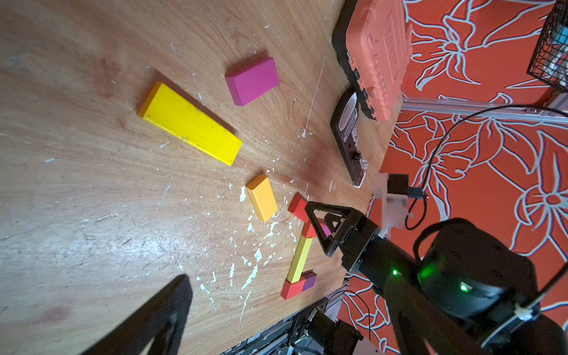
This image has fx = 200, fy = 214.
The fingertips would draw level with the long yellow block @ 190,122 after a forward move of 11.1 cm.
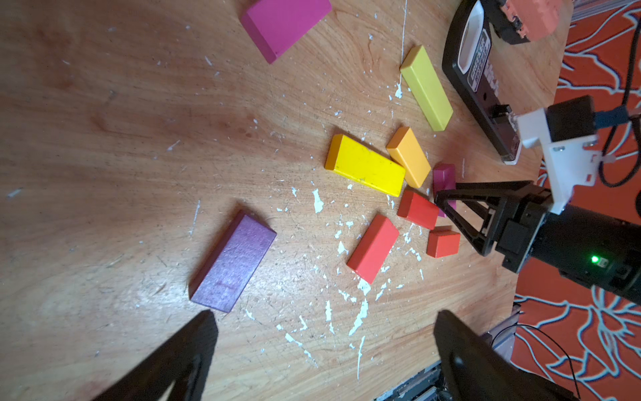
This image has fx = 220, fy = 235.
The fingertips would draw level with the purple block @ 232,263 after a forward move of 5.0 cm.
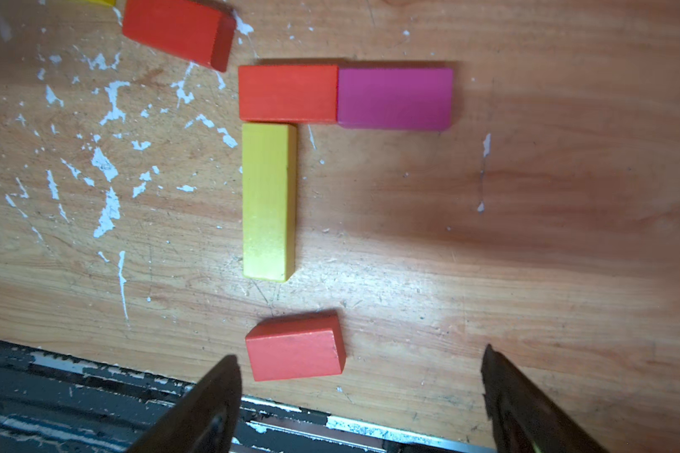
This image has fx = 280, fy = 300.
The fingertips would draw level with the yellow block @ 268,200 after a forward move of 9.0 cm.
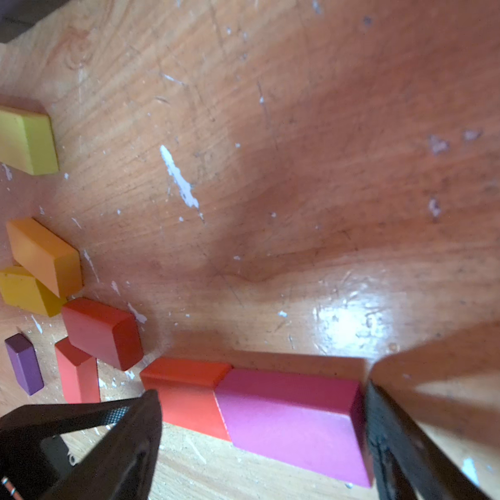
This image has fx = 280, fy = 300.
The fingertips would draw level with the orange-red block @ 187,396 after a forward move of 2.4 cm.
